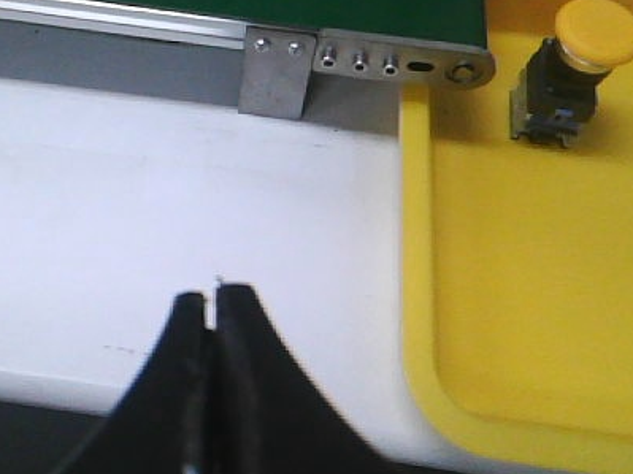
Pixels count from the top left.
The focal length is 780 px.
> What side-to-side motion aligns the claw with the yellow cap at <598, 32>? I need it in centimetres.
right by 16.7 cm
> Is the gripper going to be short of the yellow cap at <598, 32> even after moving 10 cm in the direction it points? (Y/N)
Y
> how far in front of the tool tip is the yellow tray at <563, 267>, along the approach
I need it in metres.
0.224 m
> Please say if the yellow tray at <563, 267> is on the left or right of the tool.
right
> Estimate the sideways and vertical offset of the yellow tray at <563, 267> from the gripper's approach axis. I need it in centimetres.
right by 16.1 cm, down by 11.4 cm
